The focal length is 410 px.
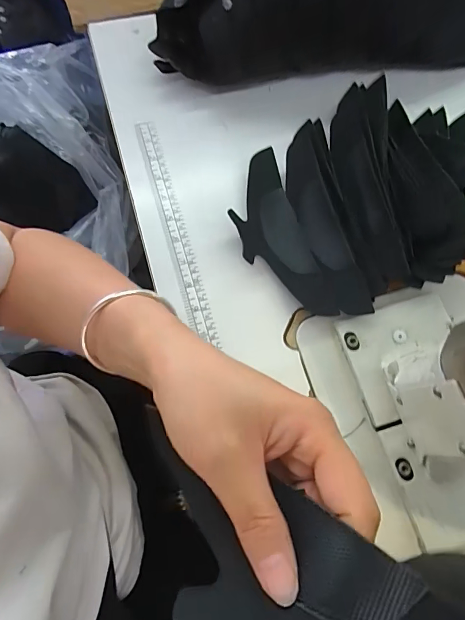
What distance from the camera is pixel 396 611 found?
0.475 ft

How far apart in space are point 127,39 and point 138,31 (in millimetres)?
17

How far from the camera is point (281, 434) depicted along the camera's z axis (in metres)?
0.180

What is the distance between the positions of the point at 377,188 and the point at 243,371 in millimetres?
274

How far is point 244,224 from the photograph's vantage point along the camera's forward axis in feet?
1.304

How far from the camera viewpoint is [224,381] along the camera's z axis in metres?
0.197

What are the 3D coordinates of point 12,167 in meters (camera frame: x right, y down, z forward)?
(-0.262, -0.170, 0.486)

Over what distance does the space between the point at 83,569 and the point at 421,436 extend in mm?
288

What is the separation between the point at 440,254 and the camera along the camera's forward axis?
34.8 centimetres

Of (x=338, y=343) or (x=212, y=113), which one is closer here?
(x=338, y=343)

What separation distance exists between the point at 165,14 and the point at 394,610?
0.529m

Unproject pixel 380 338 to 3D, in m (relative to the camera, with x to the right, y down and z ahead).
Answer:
(0.136, 0.026, 0.366)

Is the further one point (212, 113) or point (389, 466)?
point (212, 113)

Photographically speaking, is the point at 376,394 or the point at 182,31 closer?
the point at 376,394

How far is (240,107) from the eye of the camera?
45.3cm

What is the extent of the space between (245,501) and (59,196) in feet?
1.496

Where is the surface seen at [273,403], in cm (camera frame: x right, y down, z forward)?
(1.9, 4.2, 18.6)

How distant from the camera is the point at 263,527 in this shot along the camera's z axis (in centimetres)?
16.9

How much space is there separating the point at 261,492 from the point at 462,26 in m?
0.554

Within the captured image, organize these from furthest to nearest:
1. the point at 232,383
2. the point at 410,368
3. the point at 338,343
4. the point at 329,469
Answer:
the point at 338,343 > the point at 410,368 > the point at 232,383 > the point at 329,469

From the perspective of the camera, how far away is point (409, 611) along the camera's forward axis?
0.470 feet

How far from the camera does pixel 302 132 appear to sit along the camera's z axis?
0.402 m

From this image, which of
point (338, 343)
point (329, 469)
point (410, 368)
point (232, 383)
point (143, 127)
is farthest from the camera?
point (143, 127)
